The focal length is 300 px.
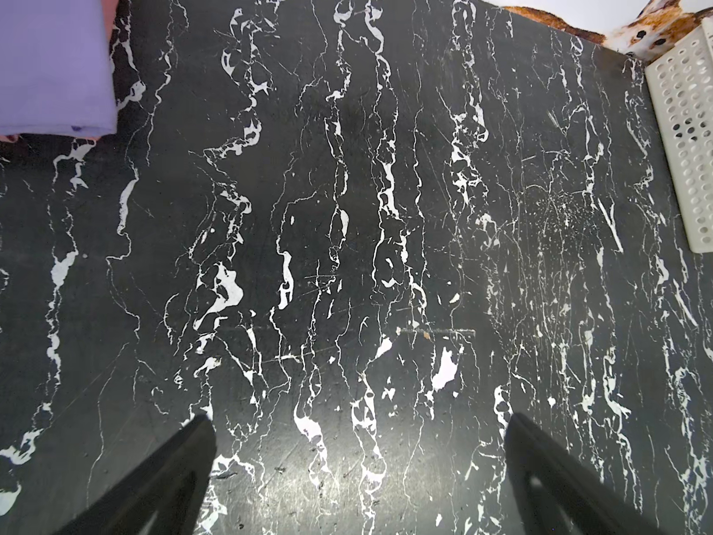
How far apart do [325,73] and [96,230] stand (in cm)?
26.7

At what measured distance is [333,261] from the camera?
1.002 feet

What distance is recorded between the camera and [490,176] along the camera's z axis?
37.7 centimetres

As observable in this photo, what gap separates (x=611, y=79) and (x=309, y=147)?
1.717 ft

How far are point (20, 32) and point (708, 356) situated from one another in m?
0.846

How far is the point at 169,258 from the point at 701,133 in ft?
2.367

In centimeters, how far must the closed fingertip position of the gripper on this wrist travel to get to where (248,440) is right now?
21.1

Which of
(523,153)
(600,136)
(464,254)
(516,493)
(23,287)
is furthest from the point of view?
(600,136)

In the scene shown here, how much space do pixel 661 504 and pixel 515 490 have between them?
49.2cm

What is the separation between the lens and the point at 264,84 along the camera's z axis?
0.313m

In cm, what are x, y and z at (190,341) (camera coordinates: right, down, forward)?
(-14.2, 6.0, 26.1)

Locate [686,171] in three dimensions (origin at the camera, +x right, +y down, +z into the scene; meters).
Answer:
(0.510, -0.138, 0.450)

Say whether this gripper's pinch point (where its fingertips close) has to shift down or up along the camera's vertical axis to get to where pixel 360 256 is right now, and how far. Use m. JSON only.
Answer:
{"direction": "up", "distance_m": 0.060}

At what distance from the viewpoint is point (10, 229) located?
0.239 m

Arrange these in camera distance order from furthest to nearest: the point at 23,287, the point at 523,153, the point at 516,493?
the point at 523,153, the point at 23,287, the point at 516,493

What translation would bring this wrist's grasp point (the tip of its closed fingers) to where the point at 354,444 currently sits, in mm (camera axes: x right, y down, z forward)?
(-3, 108, 190)

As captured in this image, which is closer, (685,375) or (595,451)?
(595,451)

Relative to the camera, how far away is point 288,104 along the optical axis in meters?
0.317

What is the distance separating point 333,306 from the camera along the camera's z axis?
0.980 feet

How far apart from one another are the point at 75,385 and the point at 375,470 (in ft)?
0.850

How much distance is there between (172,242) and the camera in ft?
0.881

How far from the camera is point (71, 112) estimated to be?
8.91 inches

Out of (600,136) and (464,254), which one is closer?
(464,254)

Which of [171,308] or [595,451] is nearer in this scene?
[171,308]

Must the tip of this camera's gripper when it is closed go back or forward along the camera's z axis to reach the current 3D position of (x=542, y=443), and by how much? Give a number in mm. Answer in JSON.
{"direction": "back", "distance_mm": 18}

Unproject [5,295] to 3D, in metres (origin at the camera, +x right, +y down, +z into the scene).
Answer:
(-0.268, 0.020, 0.233)

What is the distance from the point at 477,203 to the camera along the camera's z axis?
1.198 feet
